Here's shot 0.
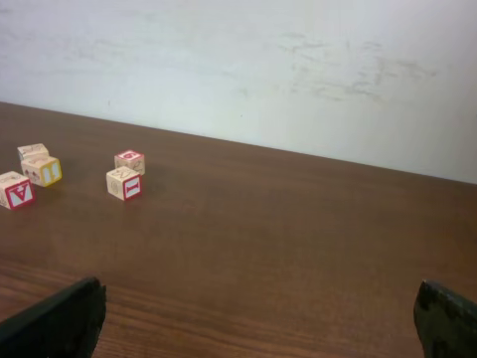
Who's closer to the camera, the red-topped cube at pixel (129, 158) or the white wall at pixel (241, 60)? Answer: The red-topped cube.
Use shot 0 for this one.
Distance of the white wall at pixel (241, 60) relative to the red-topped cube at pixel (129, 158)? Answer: 0.260 metres.
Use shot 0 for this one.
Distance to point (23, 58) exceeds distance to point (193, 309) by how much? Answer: 0.345 metres.
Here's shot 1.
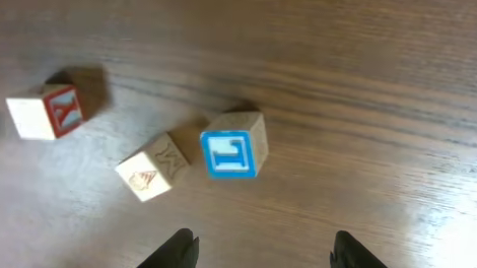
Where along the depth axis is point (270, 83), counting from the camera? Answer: 0.198 metres.
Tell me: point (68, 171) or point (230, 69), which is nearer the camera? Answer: Point (230, 69).
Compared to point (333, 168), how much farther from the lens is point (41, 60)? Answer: 0.039 metres.
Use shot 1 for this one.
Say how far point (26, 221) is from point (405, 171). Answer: 0.344 metres.
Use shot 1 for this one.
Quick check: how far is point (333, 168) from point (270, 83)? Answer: 0.068 metres.
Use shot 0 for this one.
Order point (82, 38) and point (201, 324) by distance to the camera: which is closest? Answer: Point (201, 324).
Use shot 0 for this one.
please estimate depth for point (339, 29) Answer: 0.513 metres.
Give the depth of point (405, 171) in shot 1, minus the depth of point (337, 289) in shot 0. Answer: -0.135 metres.
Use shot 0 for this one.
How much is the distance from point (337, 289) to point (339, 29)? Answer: 0.409 metres.
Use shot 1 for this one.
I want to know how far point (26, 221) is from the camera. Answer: 0.335 metres.
